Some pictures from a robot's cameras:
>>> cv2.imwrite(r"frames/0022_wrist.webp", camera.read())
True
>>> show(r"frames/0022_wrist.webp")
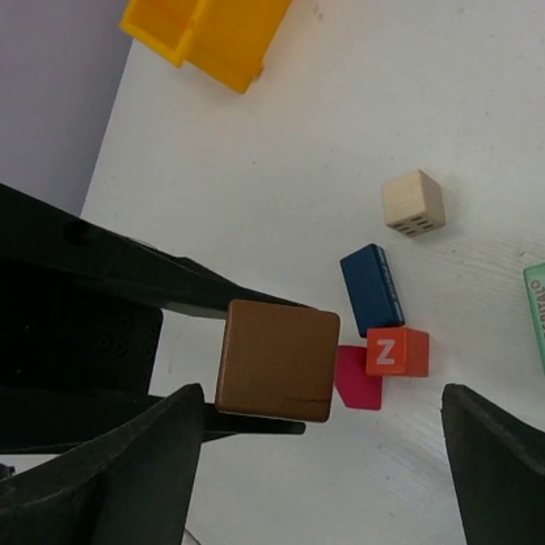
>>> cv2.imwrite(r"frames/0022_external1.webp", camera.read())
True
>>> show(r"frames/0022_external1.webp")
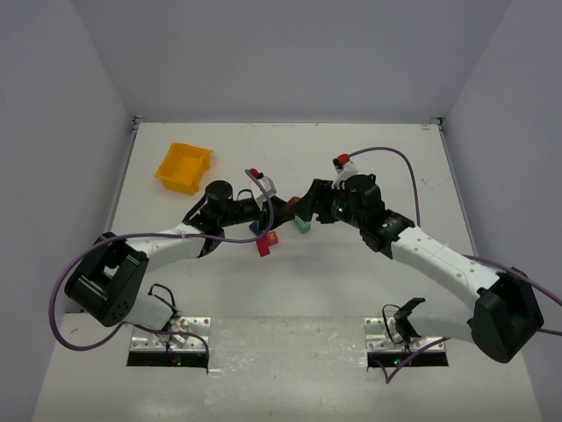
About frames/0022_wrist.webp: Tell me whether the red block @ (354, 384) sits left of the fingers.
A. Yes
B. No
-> B. No
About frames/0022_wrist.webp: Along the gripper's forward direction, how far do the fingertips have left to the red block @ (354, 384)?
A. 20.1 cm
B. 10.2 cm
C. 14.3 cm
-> B. 10.2 cm
